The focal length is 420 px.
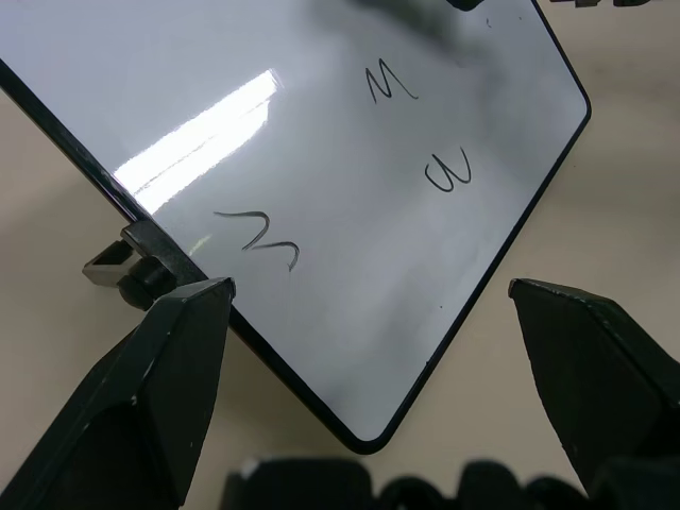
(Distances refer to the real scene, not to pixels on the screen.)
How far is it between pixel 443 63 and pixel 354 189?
0.091 meters

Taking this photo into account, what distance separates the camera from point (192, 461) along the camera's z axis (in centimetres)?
7.5

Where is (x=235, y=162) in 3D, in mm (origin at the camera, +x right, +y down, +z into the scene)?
(-35, -32, 141)

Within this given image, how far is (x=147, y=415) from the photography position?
61 millimetres

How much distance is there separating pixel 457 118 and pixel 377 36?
5.5cm

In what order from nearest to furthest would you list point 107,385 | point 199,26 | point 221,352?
point 107,385
point 221,352
point 199,26

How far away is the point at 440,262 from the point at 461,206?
32 mm

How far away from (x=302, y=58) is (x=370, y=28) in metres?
0.041

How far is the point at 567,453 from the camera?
3.18 inches

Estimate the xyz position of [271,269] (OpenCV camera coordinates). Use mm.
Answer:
(-23, 4, 140)

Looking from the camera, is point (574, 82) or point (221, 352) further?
point (574, 82)

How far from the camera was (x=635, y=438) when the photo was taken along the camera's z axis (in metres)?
0.065

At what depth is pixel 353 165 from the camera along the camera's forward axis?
167 millimetres

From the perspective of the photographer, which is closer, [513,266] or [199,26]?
[199,26]

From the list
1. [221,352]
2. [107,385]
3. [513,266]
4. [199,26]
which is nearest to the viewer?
[107,385]

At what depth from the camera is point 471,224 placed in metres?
0.200

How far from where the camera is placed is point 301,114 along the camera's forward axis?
15.8 cm

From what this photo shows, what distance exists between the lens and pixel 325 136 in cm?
16.2

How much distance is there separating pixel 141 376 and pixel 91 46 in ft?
0.366

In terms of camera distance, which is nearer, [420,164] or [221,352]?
[221,352]

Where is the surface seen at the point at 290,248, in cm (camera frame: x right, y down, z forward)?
(-1.7, -0.3, 14.6)

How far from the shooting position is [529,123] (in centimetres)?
23.9

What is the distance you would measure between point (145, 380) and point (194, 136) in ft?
0.315
